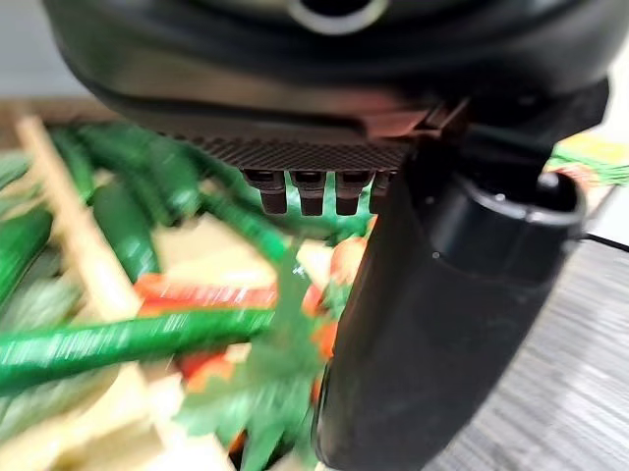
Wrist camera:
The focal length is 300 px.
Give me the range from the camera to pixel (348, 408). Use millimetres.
The estimated depth of pixel (348, 408) from the camera is 85 millimetres.
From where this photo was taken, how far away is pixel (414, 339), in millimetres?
In camera coordinates, pixel (414, 339) has a depth of 68 millimetres.
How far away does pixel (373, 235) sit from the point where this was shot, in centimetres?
The depth of pixel (373, 235) is 7.0 centimetres.
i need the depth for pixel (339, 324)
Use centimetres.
In this image, the depth of pixel (339, 324) is roughly 8.8 centimetres.
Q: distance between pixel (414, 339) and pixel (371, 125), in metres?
The 3D distance between pixel (414, 339) and pixel (371, 125) comes to 0.047 metres.
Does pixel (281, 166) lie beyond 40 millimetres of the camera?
Yep.
